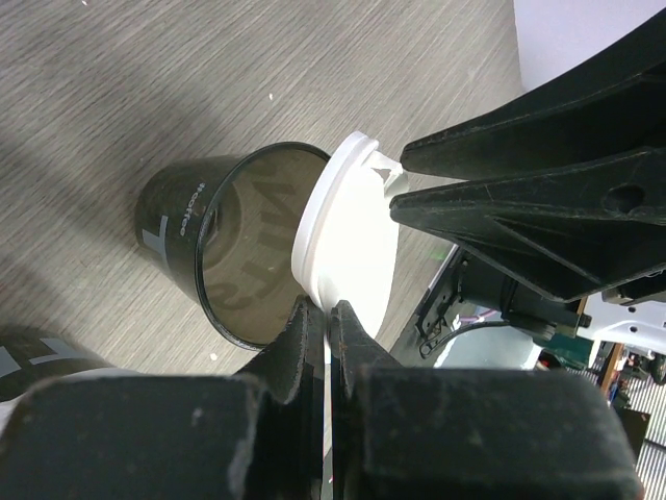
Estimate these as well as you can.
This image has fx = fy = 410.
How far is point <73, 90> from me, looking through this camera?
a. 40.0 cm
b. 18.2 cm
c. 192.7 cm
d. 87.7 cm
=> b. 18.2 cm
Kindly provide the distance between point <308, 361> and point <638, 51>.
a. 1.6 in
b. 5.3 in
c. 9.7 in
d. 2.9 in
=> b. 5.3 in
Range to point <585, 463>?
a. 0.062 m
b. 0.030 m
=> b. 0.030 m
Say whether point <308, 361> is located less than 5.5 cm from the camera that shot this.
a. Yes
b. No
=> b. No
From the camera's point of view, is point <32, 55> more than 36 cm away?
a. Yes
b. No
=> b. No
